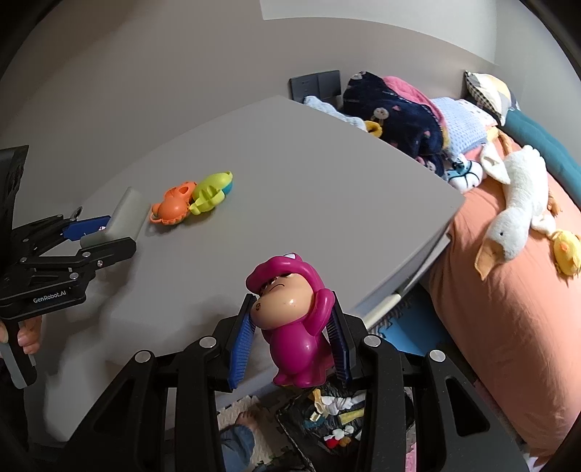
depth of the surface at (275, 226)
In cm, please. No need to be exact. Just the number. 23
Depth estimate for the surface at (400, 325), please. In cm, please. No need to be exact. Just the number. 83
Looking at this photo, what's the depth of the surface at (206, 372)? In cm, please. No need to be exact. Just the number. 6
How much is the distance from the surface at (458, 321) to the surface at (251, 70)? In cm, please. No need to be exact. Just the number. 102
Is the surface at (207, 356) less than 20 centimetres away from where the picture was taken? Yes.
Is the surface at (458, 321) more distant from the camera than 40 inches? No.
